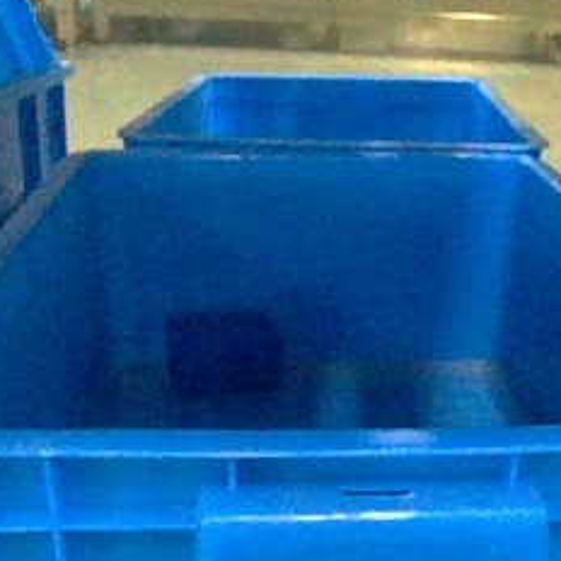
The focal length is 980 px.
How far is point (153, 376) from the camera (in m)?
0.708
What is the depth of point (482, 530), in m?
0.279
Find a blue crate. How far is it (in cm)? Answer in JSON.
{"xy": [226, 112], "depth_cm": 106.4}
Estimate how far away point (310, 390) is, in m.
0.718
